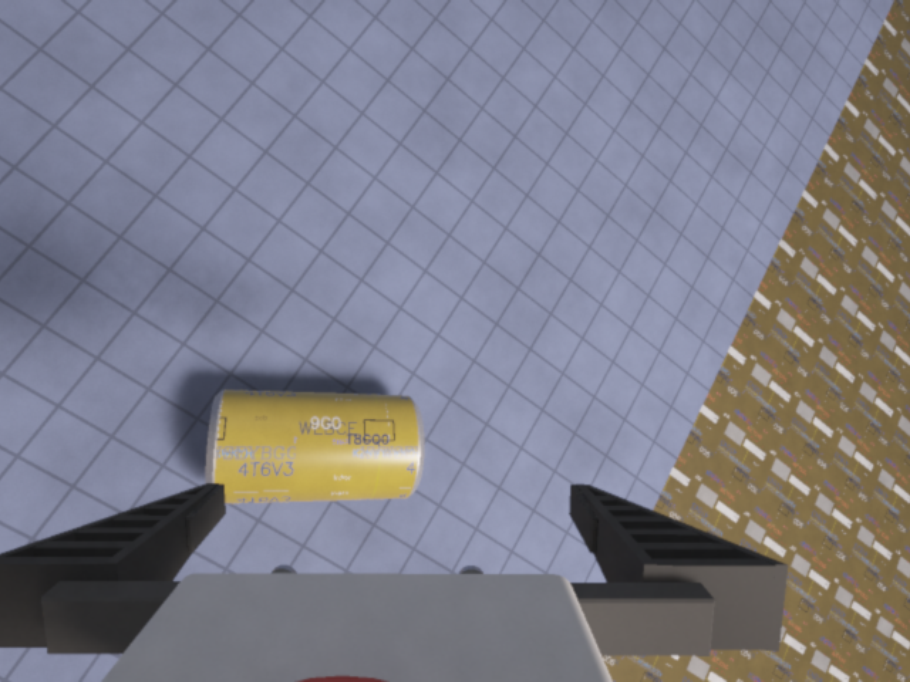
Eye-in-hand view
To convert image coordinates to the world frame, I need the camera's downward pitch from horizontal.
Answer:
69°
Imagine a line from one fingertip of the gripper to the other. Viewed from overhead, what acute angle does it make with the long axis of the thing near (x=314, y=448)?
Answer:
2°
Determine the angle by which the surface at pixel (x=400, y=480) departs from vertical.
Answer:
57°
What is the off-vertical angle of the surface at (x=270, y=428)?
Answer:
67°
